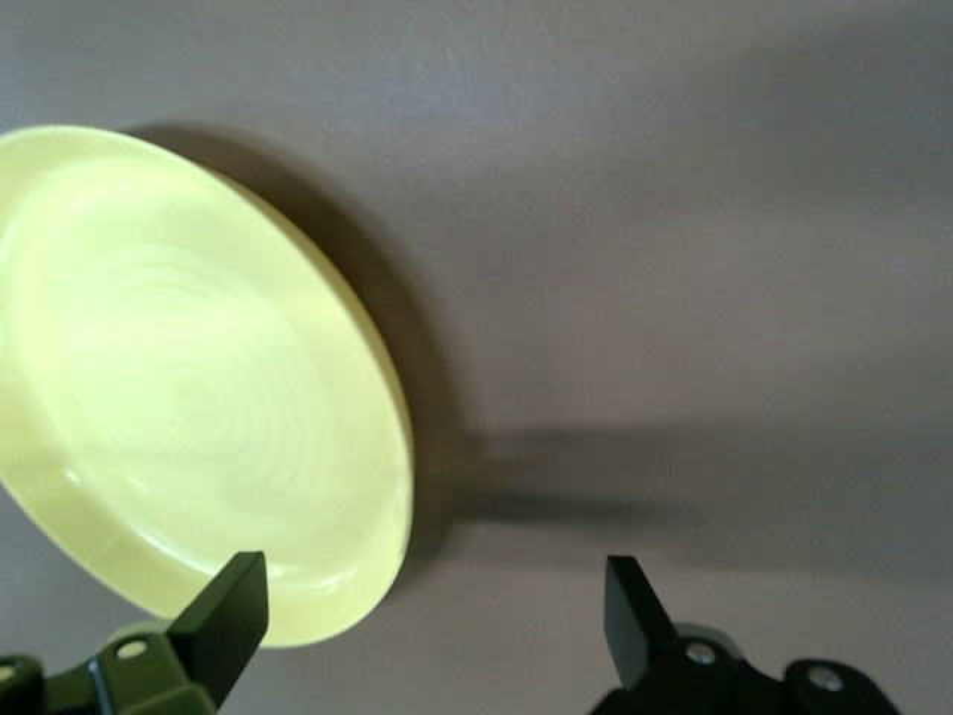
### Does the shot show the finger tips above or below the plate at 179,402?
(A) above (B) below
(B)

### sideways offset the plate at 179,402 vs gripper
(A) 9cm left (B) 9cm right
(A)

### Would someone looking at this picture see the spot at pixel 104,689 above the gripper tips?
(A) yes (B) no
(B)

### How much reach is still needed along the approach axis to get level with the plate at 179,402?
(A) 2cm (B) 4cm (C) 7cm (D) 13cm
(B)

